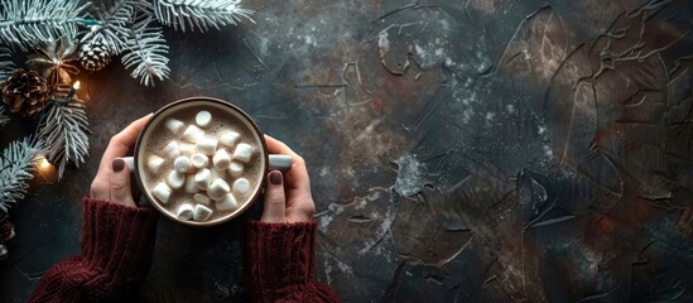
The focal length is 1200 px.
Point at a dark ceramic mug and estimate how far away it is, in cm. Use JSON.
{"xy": [221, 116], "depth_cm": 91.3}
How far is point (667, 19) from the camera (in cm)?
100.2
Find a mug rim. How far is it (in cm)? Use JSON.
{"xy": [189, 221], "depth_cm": 90.0}
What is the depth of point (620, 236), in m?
0.991
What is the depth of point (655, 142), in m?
0.999
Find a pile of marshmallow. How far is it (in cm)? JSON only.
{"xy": [202, 168], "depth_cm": 89.8}
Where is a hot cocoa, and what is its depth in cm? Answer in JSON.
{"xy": [201, 160], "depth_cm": 89.4}
